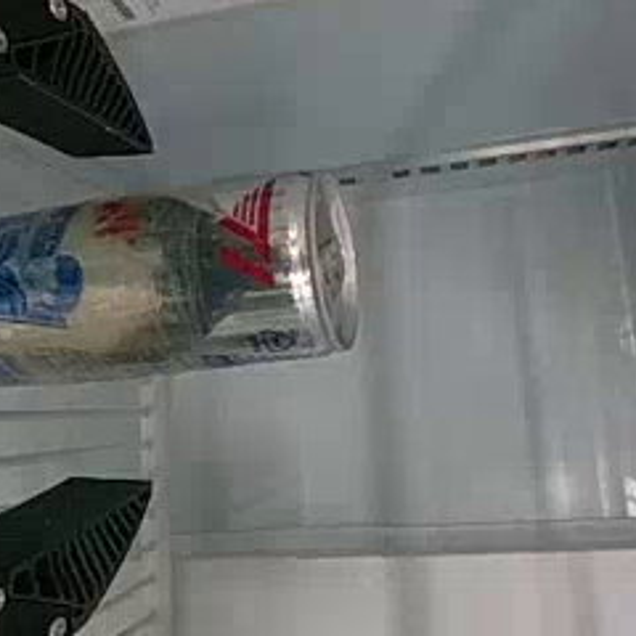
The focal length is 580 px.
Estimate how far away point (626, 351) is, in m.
0.291
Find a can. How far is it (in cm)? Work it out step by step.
Location: (141, 284)
Opposite edges: (105, 202), (126, 378)
Size in pixels = √((126 − 105)² + (378 − 202)²) = 177 px
True size ≈ 4.9 cm
Depth = focal length × true size / size in pixels = 580 × 4.9 / 177 = 16.1 cm
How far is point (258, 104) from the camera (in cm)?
22.2
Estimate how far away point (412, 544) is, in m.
0.297
